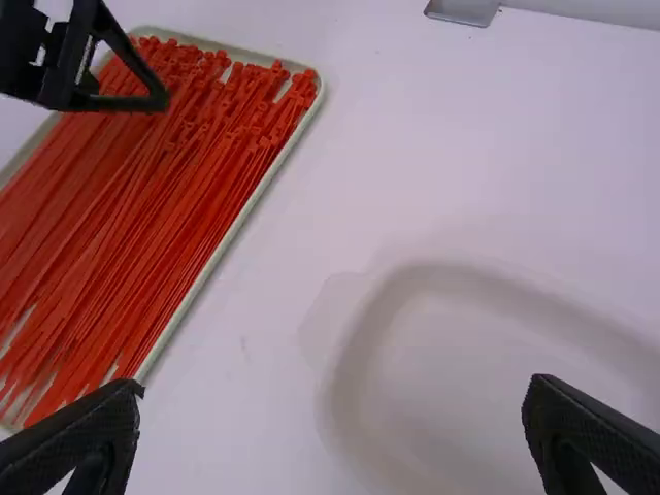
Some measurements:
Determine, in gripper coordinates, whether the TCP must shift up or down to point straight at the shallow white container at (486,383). down
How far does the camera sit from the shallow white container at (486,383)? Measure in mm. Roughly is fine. 248
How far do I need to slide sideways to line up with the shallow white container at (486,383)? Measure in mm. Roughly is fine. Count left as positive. -94
